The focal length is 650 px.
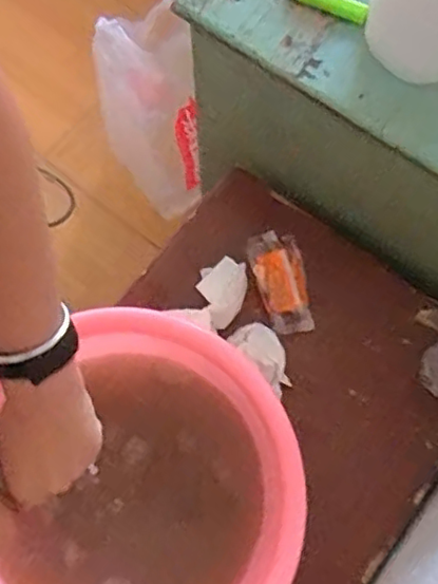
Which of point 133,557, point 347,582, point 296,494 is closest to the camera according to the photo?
point 296,494

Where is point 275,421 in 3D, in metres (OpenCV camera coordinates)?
(0.052, 0.118, 0.591)

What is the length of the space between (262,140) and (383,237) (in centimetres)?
17.6

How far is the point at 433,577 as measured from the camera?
0.548 meters

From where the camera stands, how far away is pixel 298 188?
762 millimetres

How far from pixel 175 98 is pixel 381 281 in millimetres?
534

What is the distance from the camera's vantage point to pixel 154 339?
0.638 m

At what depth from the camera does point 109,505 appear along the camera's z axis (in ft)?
2.123

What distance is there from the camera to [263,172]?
78.5 centimetres

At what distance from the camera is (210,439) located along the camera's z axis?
0.650 metres

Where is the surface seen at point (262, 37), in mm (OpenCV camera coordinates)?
(42, -243, 611)

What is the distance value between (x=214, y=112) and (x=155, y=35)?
0.424 m

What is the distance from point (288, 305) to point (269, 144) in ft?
0.612

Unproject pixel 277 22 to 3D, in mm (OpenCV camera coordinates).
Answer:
(57, -261, 619)

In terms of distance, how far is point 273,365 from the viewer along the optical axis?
2.328ft

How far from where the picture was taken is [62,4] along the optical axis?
1561 mm

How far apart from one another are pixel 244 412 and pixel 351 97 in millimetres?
320

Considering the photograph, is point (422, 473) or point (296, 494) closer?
point (296, 494)

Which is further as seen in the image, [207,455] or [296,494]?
[207,455]

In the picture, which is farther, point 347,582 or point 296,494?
point 347,582

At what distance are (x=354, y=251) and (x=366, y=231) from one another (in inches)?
1.91

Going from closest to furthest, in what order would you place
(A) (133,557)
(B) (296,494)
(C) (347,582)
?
(B) (296,494) → (A) (133,557) → (C) (347,582)

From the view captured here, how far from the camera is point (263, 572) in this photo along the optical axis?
1.873ft
